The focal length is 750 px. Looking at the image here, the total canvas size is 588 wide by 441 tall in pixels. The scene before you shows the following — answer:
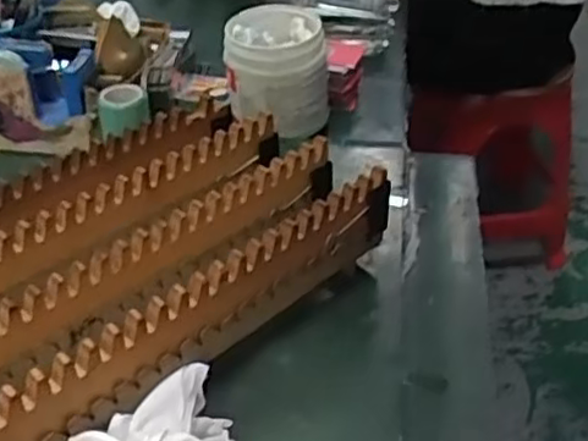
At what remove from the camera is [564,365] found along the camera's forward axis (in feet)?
4.79

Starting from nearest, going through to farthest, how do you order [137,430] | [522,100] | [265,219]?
[137,430] → [265,219] → [522,100]

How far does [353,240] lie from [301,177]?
0.06 m

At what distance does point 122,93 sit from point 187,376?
29.1cm

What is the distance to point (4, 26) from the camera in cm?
73.0

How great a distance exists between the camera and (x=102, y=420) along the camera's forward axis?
0.40m

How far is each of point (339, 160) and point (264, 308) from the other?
9.59 inches

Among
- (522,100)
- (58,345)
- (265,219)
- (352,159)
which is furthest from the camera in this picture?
(522,100)

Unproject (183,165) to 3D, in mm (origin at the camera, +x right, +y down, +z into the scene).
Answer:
(-78, -39, 534)

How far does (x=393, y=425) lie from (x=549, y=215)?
132.4 cm

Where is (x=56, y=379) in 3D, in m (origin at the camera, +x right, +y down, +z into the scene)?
(-0.116, 0.078, 0.372)

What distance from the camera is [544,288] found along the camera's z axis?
1.66 m

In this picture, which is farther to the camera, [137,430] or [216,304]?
[216,304]

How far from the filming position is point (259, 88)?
689 millimetres

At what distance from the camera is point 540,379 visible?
4.709 feet

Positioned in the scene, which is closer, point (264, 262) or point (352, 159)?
point (264, 262)

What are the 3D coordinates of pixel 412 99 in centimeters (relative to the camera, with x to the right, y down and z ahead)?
(22.1, -22.6, 138.6)

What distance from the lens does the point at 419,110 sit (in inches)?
56.05

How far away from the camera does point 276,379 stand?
460 mm

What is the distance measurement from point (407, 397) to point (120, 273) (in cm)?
19.1

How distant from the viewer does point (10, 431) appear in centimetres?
35.9

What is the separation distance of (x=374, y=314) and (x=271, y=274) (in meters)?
0.10

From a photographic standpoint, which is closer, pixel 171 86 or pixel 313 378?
pixel 313 378
